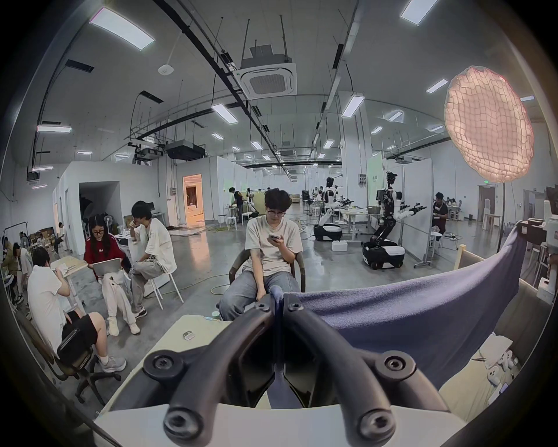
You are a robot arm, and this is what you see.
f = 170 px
The estimated depth of the spot at pixel 156,261 from the camera is 1.39 m.
The estimated depth of the spot at pixel 331,153 from the camera is 6.97 m.
The estimated depth of the spot at pixel 323,242 from the camera is 3.90 m.
The estimated depth of the spot at pixel 308,88 from the camera is 4.41 m.
The estimated depth of the spot at pixel 218,221 from the camera is 6.80 m.
The estimated depth of the spot at pixel 175,328 from the camera is 0.75 m.
The camera sees the spot at pixel 202,173 at a depth of 6.52 m.
